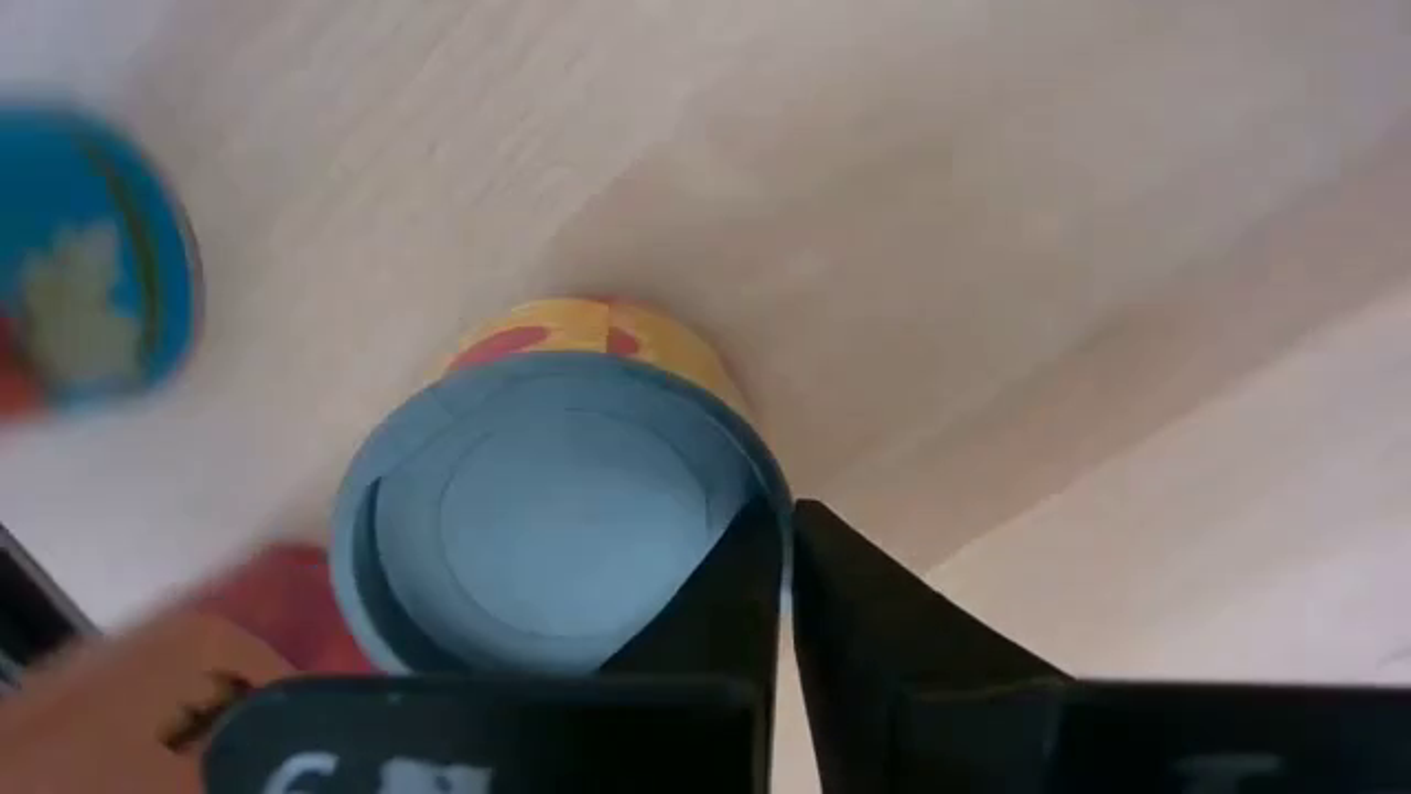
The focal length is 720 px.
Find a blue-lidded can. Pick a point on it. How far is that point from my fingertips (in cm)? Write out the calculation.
Where the fingertips would meet: at (778, 530), depth: about 11.0 cm
Blue-lidded can: at (100, 274), depth: about 13.0 cm
Forward = object depth - fingertip depth = 13.0 - 11.0 = 2.0 cm
Right of the fingertips: about -12.3 cm
Down from the fingertips: about -4.3 cm
Straight-line distance = sqrt(forward^2 + right^2 + down^2) = sqrt(2.0^2 + (-12.3)^2 + (-4.3)^2) = 13.2 cm
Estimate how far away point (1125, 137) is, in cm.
10.7
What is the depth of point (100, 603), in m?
0.181
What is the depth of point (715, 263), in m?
0.126
